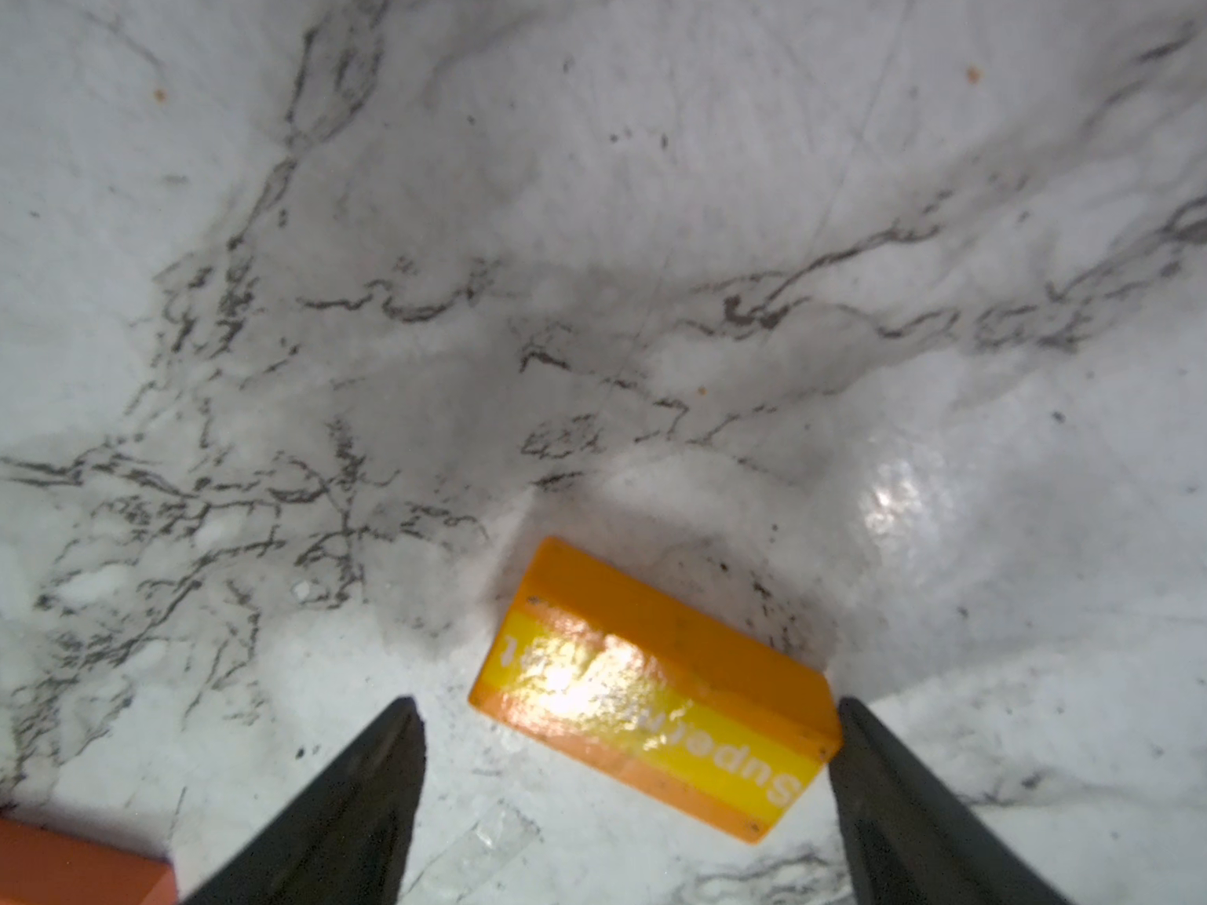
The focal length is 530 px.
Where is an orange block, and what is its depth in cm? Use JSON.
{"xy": [15, 869], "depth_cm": 12.9}
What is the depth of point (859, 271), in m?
0.08
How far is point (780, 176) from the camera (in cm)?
7.3
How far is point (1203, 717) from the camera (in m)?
0.09
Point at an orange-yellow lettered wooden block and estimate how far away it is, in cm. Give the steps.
Position in the image: (632, 682)
Endpoints: (505, 618), (816, 775)
Span in pixels = √((816 - 505)² + (775 - 618)²) = 348 px
True span ≈ 5.7 cm
Distance from the camera = focal length × true span / span in pixels = 530 × 5.7 / 348 = 8.7 cm
